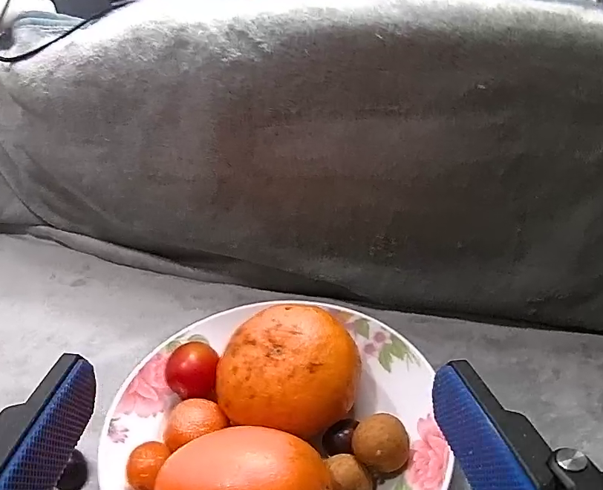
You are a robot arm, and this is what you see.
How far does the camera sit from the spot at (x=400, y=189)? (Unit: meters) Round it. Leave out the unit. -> 0.25
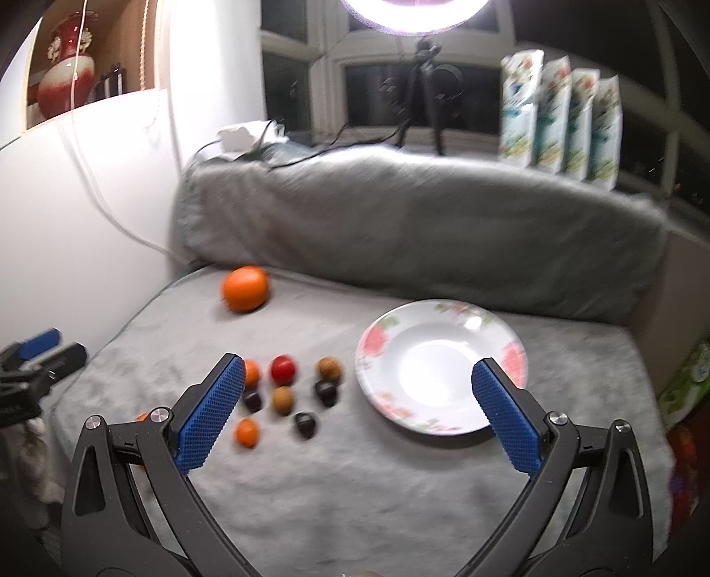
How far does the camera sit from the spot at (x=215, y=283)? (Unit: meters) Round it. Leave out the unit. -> 0.45
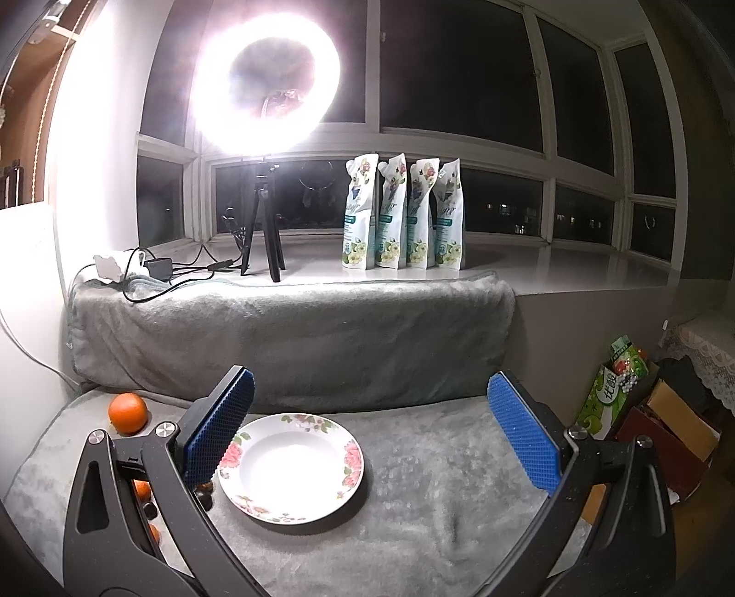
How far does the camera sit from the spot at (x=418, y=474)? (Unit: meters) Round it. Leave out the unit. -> 0.30
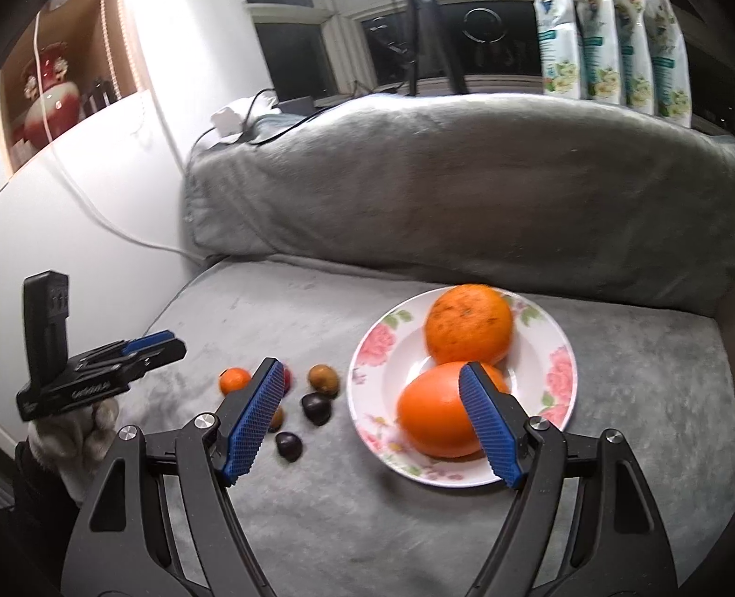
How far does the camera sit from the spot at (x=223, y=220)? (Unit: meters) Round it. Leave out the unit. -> 0.44
